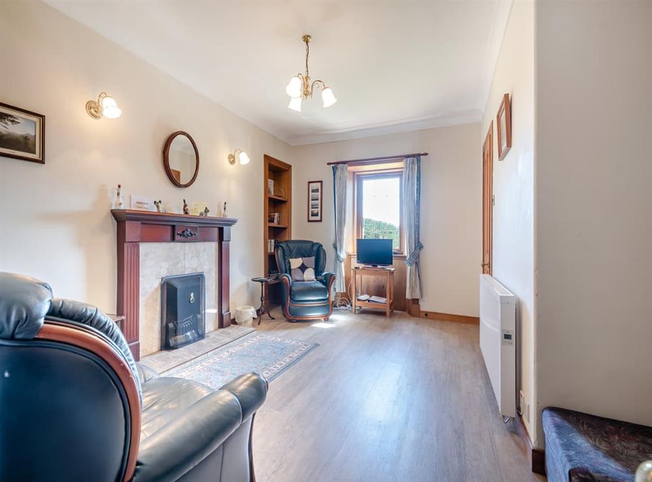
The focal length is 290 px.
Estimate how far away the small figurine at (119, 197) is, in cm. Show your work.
Opposite edges: (119, 184), (118, 208)
Real size ≈ 22.3 cm
Size in pixels = sqrt((119 - 118)^2 + (208 - 184)^2) = 24 px
Depth = focal length * real size / size in pixels = 290 * 22.3 / 24 = 269.5 cm
